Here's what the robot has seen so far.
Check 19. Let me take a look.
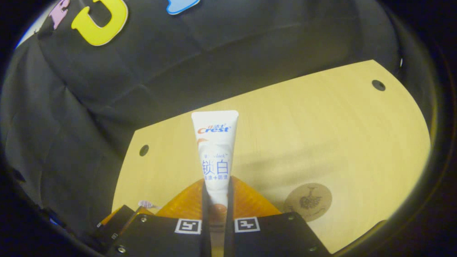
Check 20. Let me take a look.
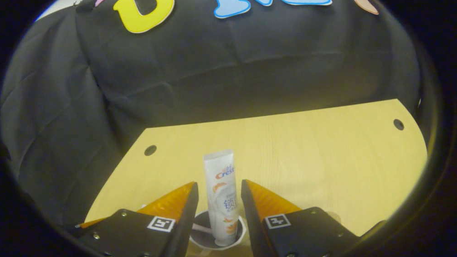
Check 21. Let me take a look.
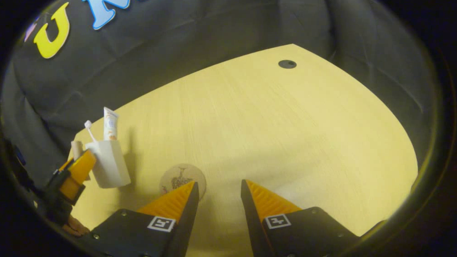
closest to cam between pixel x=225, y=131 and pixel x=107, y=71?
pixel x=225, y=131
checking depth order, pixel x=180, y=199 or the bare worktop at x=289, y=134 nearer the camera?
pixel x=180, y=199
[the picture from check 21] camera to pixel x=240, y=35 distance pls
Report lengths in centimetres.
42.2 cm
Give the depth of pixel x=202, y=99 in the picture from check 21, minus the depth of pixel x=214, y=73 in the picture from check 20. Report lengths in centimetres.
-15.2 cm
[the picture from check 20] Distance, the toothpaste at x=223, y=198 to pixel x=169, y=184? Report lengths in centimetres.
25.2 cm
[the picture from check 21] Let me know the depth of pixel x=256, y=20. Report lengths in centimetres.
37.9 cm
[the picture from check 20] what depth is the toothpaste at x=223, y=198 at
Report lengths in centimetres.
12.6 cm
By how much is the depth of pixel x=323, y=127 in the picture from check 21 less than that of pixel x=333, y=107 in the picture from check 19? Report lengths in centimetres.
9.8 cm
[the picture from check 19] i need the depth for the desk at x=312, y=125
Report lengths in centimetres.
29.5 cm
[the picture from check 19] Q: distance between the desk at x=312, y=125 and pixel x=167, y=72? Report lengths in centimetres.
49.4 cm
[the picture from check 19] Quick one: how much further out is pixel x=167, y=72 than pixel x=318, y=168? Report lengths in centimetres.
22.5 cm
